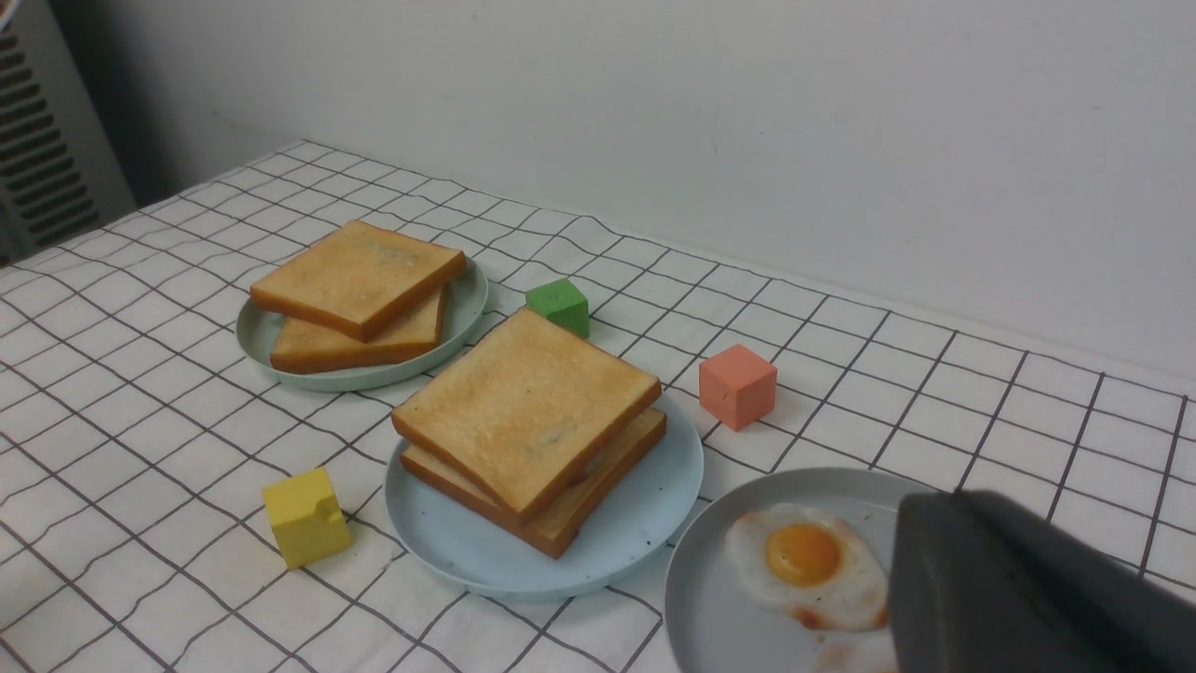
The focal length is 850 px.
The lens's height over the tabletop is 14.3 inches.
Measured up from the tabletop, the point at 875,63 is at 7.0 inches.
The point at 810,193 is 2.9 inches above the tabletop.
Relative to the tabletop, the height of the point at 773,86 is 5.9 inches.
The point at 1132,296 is 2.1 inches above the tabletop.
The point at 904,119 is 5.6 inches above the tabletop.
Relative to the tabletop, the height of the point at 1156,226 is 4.0 inches.
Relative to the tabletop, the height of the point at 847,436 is 0.0 inches.
